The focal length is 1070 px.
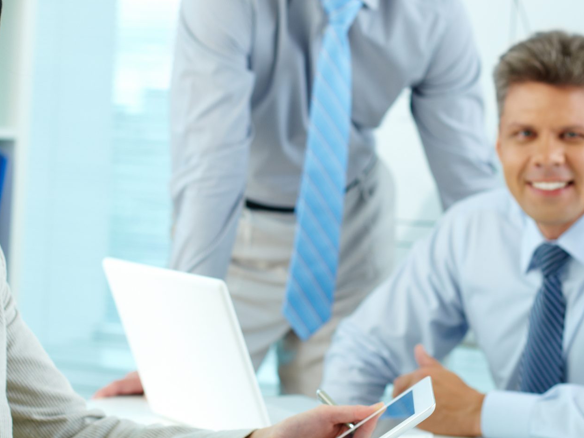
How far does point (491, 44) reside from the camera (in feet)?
10.1

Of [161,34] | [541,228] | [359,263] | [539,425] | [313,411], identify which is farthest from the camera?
[161,34]

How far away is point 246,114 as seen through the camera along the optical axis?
224cm

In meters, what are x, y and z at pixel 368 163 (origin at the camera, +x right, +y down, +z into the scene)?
(0.19, -0.13, 2.57)

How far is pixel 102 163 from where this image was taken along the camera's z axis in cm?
403

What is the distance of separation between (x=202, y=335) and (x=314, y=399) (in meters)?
0.74

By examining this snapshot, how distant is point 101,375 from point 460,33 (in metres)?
2.20

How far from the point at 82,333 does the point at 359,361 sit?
2259 millimetres

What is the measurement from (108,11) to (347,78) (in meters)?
1.92

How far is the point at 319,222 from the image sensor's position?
7.59ft

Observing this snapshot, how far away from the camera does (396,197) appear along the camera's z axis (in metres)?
3.14

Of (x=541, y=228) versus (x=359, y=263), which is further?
(x=359, y=263)

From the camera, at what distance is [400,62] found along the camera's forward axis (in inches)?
94.2

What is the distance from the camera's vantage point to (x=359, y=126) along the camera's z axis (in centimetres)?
247

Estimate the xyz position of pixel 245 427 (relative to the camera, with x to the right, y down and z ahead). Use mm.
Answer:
(-67, 302, 1577)

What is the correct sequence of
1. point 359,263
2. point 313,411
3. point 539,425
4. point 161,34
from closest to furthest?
point 313,411 < point 539,425 < point 359,263 < point 161,34

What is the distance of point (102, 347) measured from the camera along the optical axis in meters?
4.10

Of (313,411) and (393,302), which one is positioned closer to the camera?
(313,411)

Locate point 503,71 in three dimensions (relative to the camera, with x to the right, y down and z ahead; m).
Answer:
(0.40, -0.28, 2.01)

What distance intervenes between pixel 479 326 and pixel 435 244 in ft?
0.61

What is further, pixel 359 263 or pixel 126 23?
pixel 126 23

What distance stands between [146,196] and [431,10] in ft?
6.03

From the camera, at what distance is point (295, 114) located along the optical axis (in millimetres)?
2394
